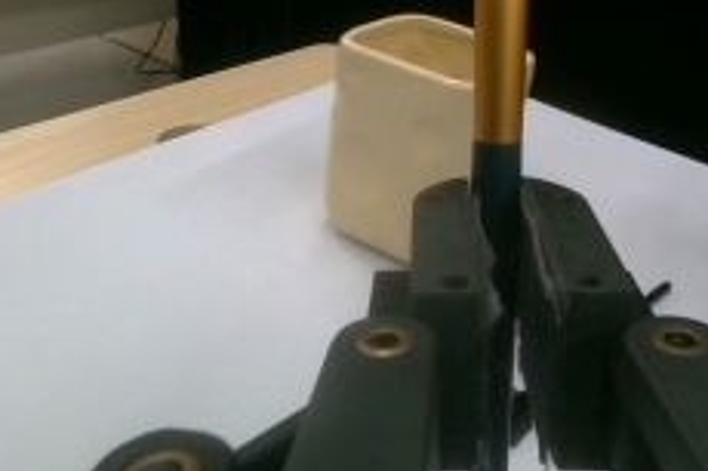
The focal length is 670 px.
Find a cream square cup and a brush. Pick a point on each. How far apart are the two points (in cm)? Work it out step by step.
Cream square cup: at (401, 109), depth ≈ 31.1 cm
Brush: at (497, 161), depth ≈ 8.8 cm
Difference in the image plane ≈ 4.2 cm
Depth difference = 31.1 − 8.8 = 22.3 cm
Straight-line distance = √(difference in the image plane² + depth difference²) = √(4.2² + 22.3²) = 22.7 cm
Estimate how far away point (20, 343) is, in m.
0.271
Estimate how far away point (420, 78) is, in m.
0.302
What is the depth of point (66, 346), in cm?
27.4
